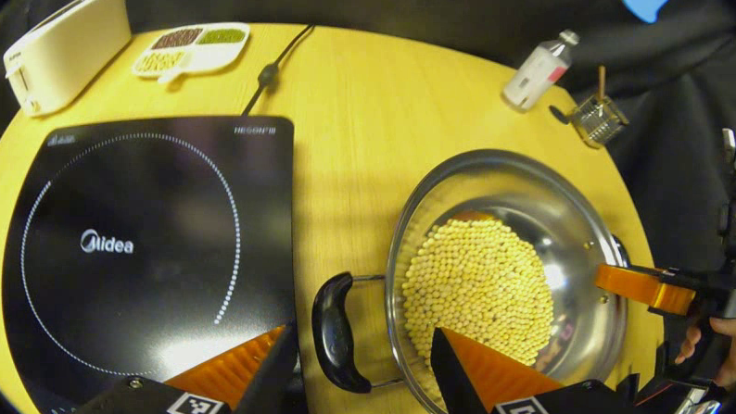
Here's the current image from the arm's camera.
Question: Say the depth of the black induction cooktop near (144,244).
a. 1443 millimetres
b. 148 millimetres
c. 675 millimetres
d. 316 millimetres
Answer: b

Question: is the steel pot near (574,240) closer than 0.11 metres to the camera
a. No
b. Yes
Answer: a

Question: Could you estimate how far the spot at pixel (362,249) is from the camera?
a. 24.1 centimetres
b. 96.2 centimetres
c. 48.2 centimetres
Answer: a

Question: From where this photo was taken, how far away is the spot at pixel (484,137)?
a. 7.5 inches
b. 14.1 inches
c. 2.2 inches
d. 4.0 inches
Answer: b

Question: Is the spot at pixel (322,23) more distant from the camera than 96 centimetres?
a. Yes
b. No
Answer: b

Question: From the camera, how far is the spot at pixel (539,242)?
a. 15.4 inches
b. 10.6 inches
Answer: b

